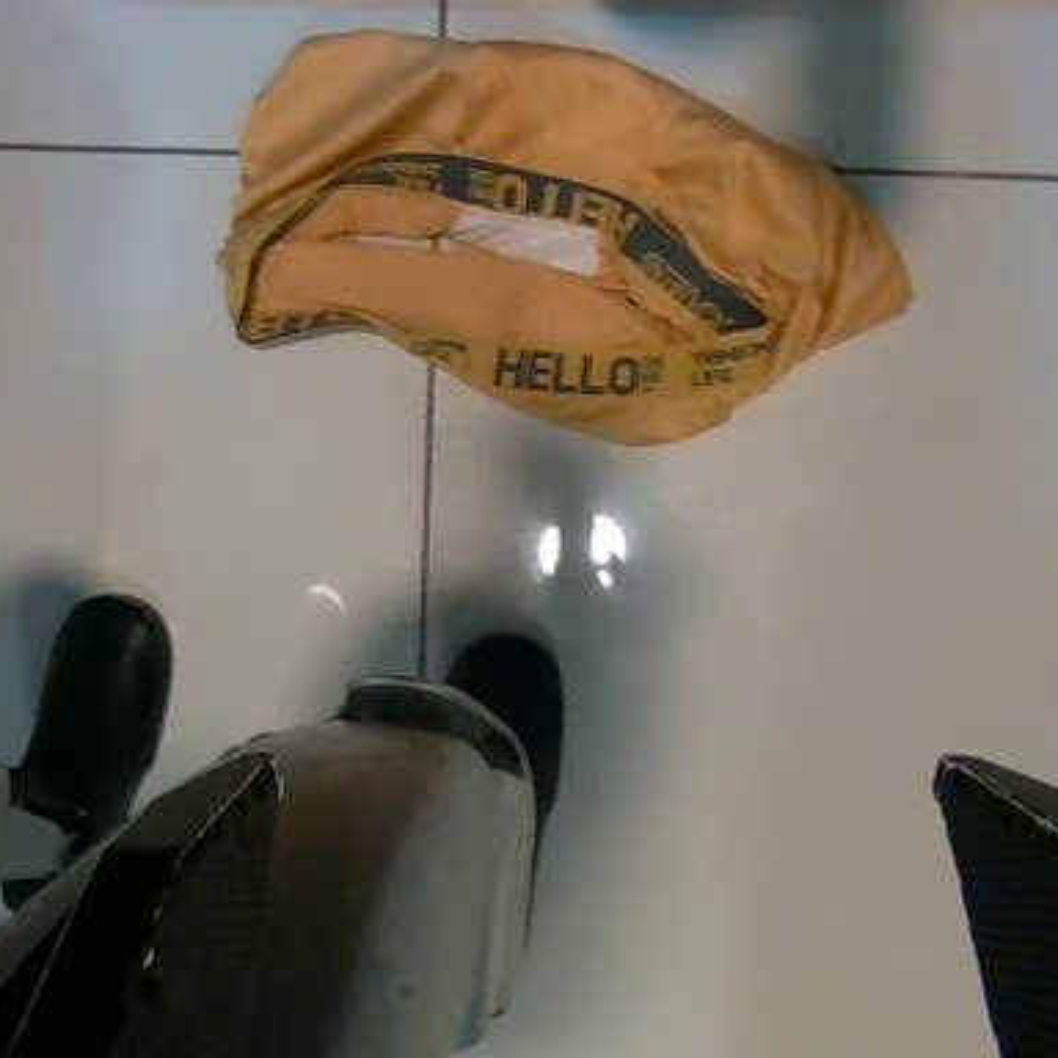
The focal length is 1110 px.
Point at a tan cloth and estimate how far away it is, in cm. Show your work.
Location: (544, 219)
Edges: (244, 150), (880, 320)
Apparent size = sqrt((880 - 244)^2 + (320 - 150)^2) = 658 px
Actual size ≈ 35.1 cm
Depth = focal length * actual size / apparent size = 1110 * 35.1 / 658 = 59.2 cm
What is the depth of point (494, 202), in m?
0.582
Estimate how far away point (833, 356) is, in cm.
60.1
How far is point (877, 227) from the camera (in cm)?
58.3
